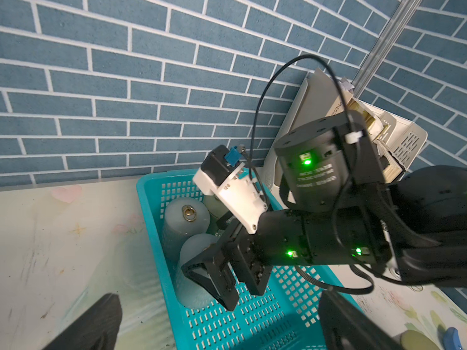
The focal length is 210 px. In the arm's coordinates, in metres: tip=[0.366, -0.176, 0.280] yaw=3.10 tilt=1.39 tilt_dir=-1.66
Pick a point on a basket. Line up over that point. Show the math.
Basket: pixel (273, 320)
Spot straight below the gripper: below the image
Gap right in the image ~ 0.176 m
Gap up in the image ~ 0.099 m
Image right, in the arm's axes = (cos(yaw), sin(yaw)) = (cos(3.10), sin(3.10)) = (-0.999, 0.042)
Image up, in the arm's axes = (-sin(yaw), cos(yaw)) = (-0.042, -0.999)
Move = gap right * image right + gap up * image up = 0.176 * (-0.999, 0.042) + 0.099 * (-0.042, -0.999) = (-0.180, -0.092) m
Target = tip + move = (0.366, -0.176) + (-0.180, -0.092) = (0.186, -0.268) m
Length of the move = sqrt((-0.180)**2 + (-0.092)**2) = 0.202 m
Lined up before the move (within 0.02 m)? 0.202 >= 0.02, so no
